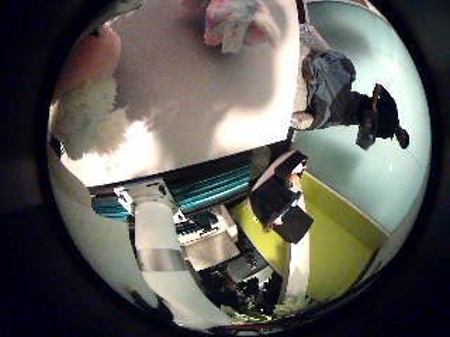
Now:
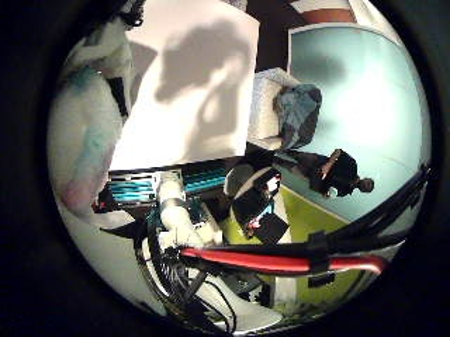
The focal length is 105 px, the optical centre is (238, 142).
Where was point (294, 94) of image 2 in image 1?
[324, 60]
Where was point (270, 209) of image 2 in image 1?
[295, 202]
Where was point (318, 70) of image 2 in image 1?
[342, 42]
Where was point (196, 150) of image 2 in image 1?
[184, 139]
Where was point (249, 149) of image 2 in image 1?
hidden
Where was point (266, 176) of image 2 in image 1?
[289, 162]
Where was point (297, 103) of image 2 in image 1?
[329, 71]
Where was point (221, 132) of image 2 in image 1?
[249, 88]
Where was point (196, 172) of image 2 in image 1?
[195, 178]
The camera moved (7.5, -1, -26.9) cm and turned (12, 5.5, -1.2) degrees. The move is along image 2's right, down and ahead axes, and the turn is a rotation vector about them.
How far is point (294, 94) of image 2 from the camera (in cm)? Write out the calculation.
Same point in image 1: (324, 60)
Lens distortion: too large to triangulate
Estimated depth ≈ 108.5 cm
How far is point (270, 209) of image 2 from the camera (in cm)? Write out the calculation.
Same point in image 1: (295, 202)
Lens distortion: too large to triangulate
Estimated depth ≈ 96.7 cm
